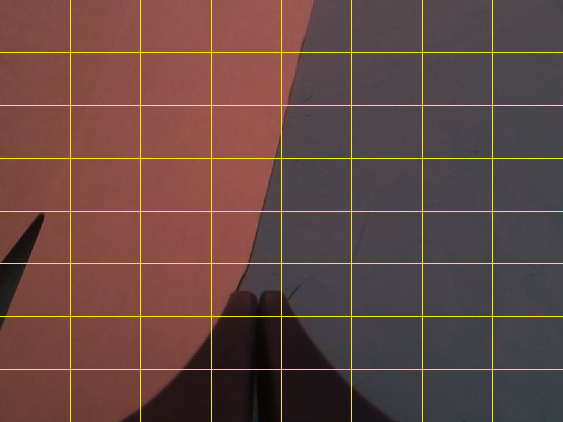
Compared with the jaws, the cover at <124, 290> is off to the left.
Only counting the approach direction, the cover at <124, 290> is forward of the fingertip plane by 8.5 cm.
